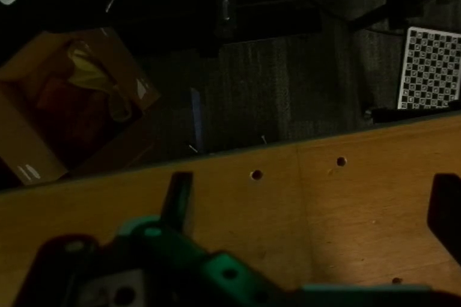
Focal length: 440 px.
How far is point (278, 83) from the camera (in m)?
1.38
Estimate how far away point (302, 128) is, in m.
1.40
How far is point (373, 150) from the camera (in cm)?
41.9
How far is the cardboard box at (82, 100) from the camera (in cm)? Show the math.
Actual span ≈ 39.9 cm
Opposite edges: (4, 161), (135, 61)
Span in pixels = √((135 − 4)² + (161 − 61)²) = 165 px
Distance from the camera = focal length × actual span ÷ span in pixels = 440 × 39.9 ÷ 165 = 106.4 cm
